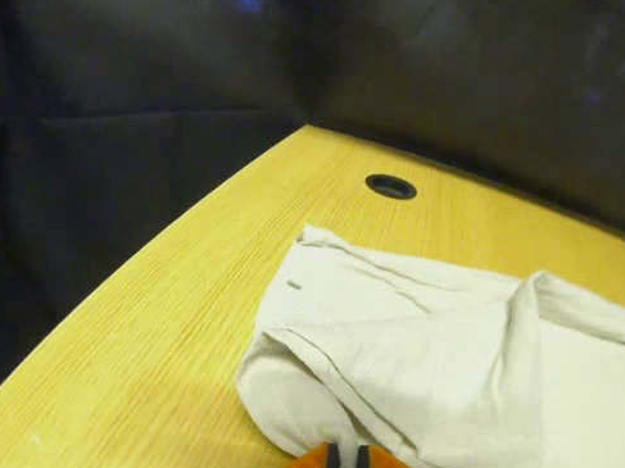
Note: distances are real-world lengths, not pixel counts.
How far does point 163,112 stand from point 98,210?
0.582 feet

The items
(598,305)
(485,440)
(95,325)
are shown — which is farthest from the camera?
(598,305)

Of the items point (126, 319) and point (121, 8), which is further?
point (121, 8)

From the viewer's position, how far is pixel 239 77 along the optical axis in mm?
450

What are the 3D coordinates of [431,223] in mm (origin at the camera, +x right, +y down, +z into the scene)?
(115, -13, 386)

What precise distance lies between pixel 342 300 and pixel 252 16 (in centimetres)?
37.6

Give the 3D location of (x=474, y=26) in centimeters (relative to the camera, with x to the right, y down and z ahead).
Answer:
(16.1, -25.6, 36.0)

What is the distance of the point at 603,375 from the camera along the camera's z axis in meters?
0.211

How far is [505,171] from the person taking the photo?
46.1cm

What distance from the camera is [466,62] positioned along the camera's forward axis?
390mm

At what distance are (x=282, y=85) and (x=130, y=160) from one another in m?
0.215

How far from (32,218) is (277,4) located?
447 millimetres

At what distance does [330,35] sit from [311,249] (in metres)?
0.298

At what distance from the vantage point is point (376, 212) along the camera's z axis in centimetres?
38.7

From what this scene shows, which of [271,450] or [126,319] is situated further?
[126,319]

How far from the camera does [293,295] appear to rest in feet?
0.830

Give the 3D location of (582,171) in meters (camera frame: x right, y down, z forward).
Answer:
(0.320, -0.097, 0.416)

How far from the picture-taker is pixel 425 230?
1.221ft

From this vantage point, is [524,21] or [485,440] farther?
[524,21]

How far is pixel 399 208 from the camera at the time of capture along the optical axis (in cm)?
40.1

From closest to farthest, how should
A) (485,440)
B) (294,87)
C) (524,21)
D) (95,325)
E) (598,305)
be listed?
(485,440), (95,325), (598,305), (524,21), (294,87)

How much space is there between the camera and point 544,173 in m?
0.441

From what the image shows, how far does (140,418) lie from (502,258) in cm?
32.9
